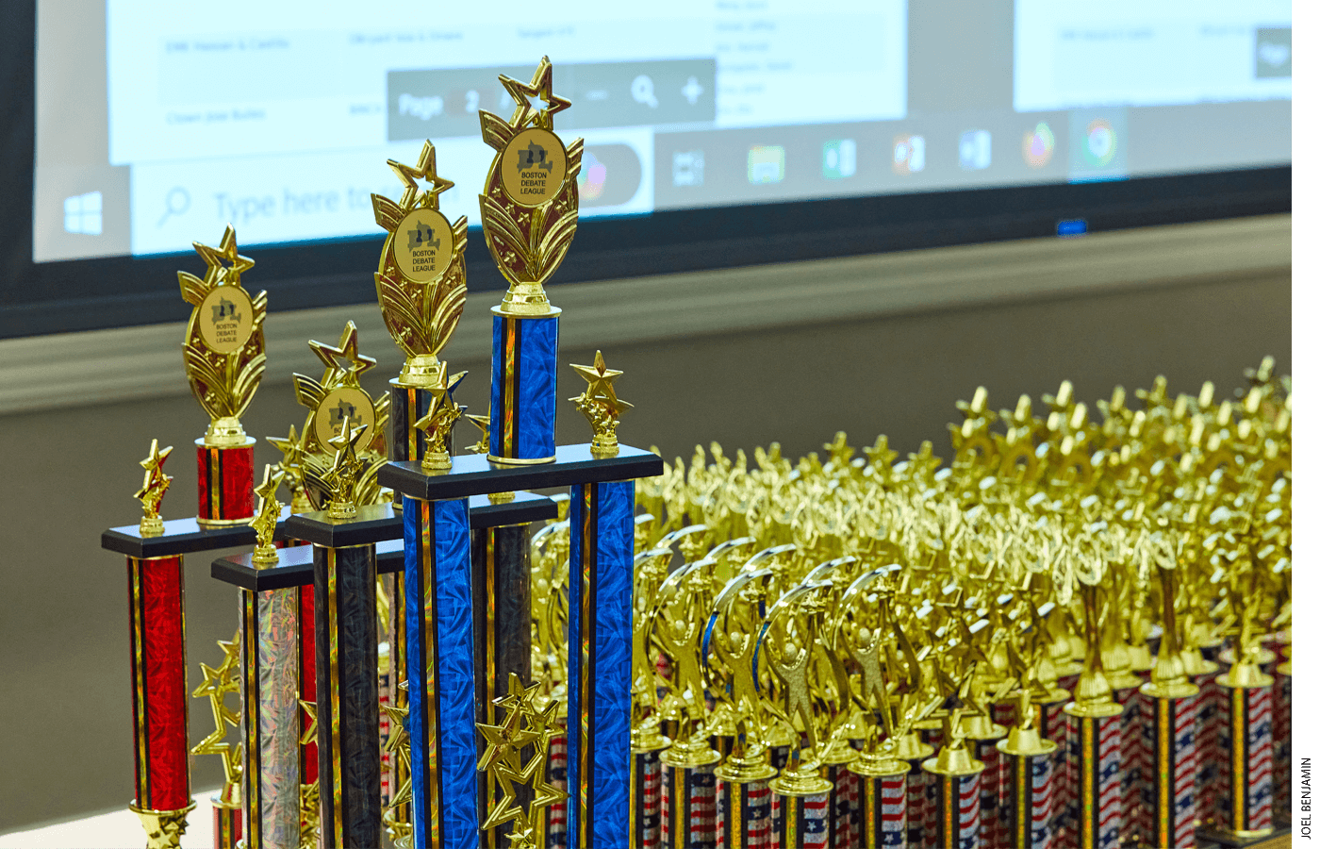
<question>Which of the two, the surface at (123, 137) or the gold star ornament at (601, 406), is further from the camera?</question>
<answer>The surface at (123, 137).</answer>
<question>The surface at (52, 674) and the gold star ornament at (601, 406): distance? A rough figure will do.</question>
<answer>1.2 meters.</answer>
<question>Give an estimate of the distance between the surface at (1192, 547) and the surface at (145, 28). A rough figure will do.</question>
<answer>1.4 meters.</answer>
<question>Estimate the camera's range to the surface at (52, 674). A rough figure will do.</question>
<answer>3.1 meters.</answer>
